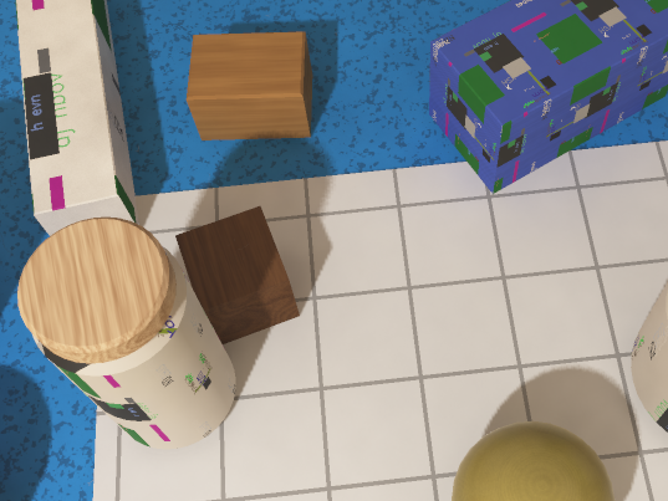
**Question:** The surface at <132, 243> and the block at <250, 86>: which is further from the camera?
**Answer:** block at <250, 86>

**Question:** i need the depth for the box at <71, 95>
Give it in centimetres. Just the number.
**Answer:** 51.1

**Question:** Please report the distance between the lens and the surface at <241, 54>. Give it in centimetres. Just the number.
**Answer:** 51.8

**Question:** Tell me if the surface at <47, 59> is beyond 20 cm from the camera. Write 1 for yes and 0 for no.
**Answer:** 1

**Question:** The surface at <10, 139> is how far from the camera? Give it in centimetres. Just the number.
**Answer:** 55.6

**Question:** What depth does the camera see the surface at <163, 221> at? Give it in centimetres. Just the number.
**Answer:** 51.7

**Question:** What depth would a depth sensor at the camera report for the surface at <32, 70>? Give it in centimetres. Just the number.
**Answer:** 52.2

**Question:** Tell me the distance between the block at <250, 86> and the box at <71, 95>. Give it in centimetres. Just the number.
**Answer:** 10.0

